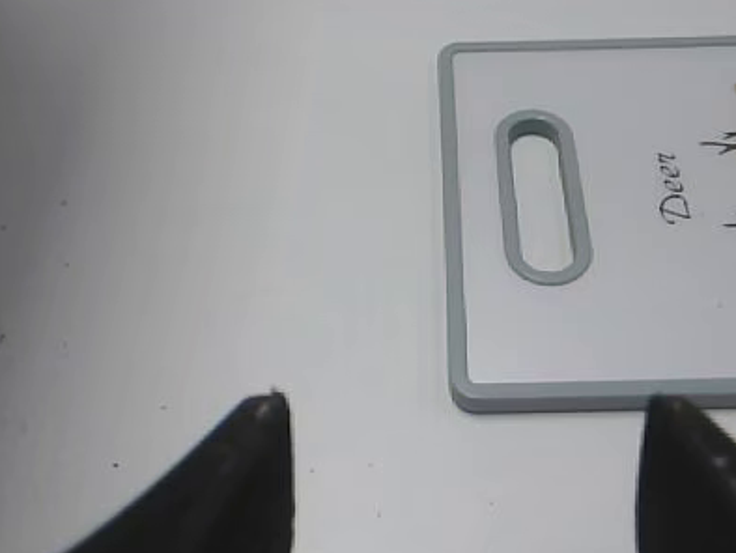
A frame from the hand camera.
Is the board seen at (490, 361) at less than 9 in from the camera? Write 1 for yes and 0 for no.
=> 0
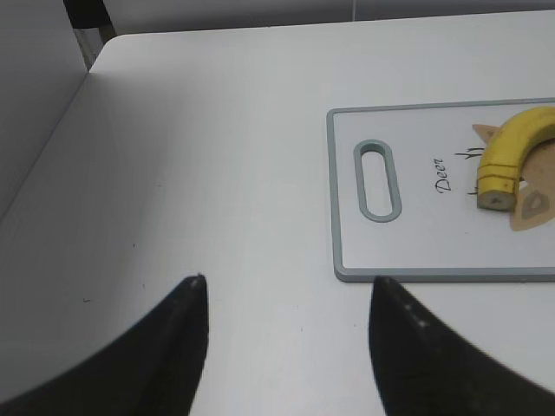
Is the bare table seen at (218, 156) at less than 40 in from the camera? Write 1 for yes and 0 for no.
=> 1
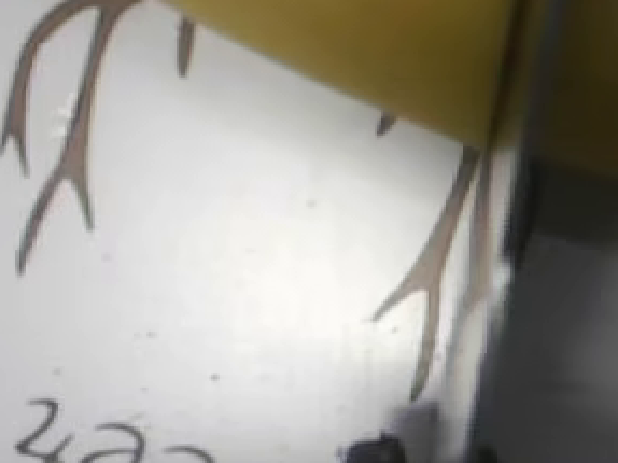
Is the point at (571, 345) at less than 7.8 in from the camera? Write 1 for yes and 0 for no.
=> 1
